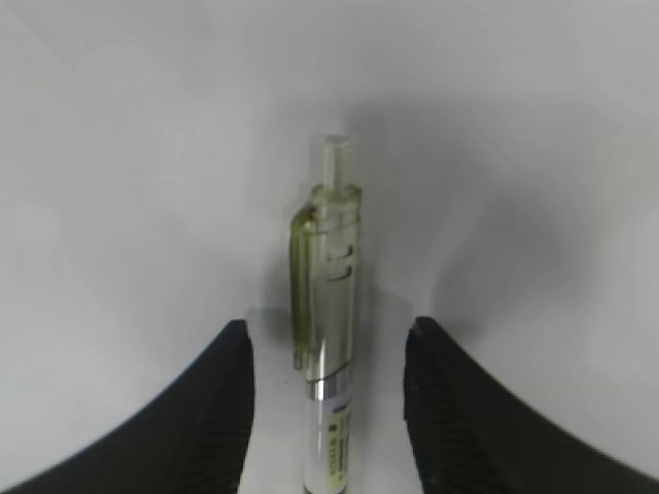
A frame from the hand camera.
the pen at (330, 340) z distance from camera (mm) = 115
